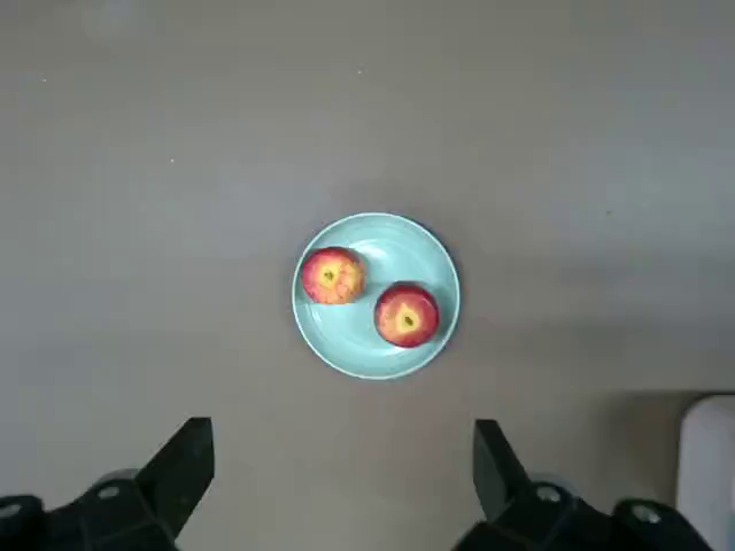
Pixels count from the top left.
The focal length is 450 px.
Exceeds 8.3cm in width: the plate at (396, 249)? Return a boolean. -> True
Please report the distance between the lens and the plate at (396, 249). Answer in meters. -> 0.541m or so.
